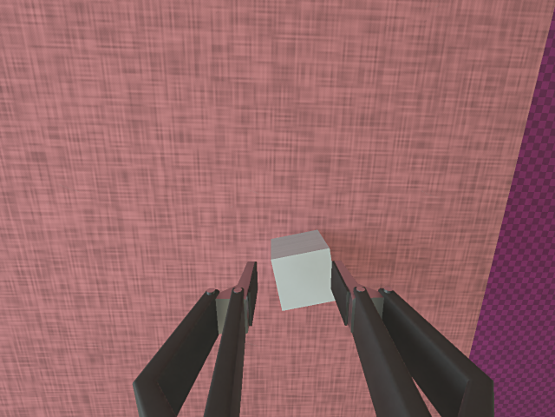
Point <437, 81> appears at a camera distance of 21.7 cm.
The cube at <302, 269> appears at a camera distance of 19.9 cm.
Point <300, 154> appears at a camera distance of 22.8 cm.
